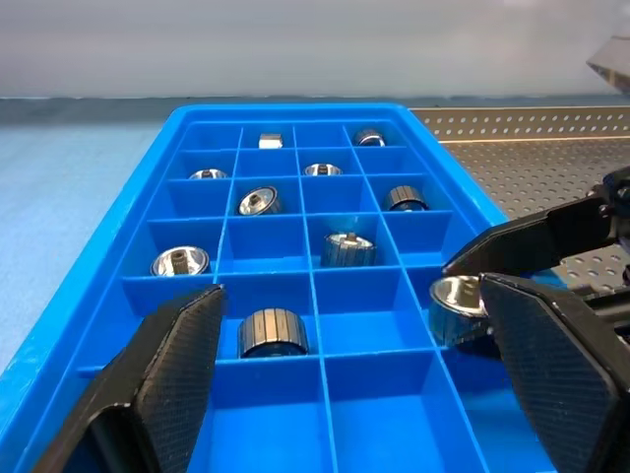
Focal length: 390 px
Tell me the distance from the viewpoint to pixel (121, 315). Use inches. Roughly 7.6in from the viewpoint.
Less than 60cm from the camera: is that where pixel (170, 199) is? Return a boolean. True
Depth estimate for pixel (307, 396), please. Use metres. Looks like 0.181m.
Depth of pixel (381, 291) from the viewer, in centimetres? Approximately 22.4cm.
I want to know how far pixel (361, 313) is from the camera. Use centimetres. That's 23.4cm.
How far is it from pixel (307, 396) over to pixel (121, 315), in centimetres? About 10.2cm, straight-line.
